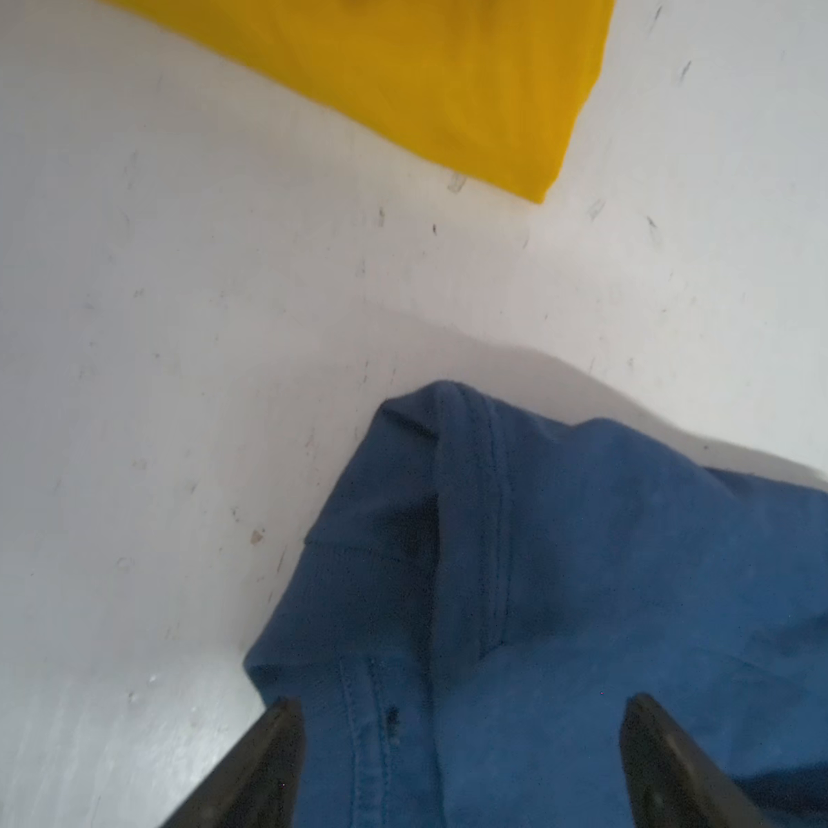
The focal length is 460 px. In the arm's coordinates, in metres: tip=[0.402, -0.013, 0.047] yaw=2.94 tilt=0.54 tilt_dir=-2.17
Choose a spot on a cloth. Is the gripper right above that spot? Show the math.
Cloth: at (802, 616)
Spot straight below the gripper: (408, 656)
Offset right in the image: about 0.129 m
Offset up in the image: about -0.003 m
Image right, in the arm's axes = (cos(yaw), sin(yaw)) = (cos(2.94), sin(2.94)) = (-0.980, 0.200)
Image up, in the arm's axes = (-sin(yaw), cos(yaw)) = (-0.200, -0.980)
Move = offset right * image right + offset up * image up = 0.129 * (-0.980, 0.200) + (-0.003) * (-0.200, -0.980) = (-0.126, 0.029) m
Target = tip + move = (0.402, -0.013) + (-0.126, 0.029) = (0.276, 0.016) m
Length of the move = sqrt((-0.126)^2 + 0.029^2) = 0.129 m
Lined up (within 0.02 m)? 0.129 >= 0.02, so no
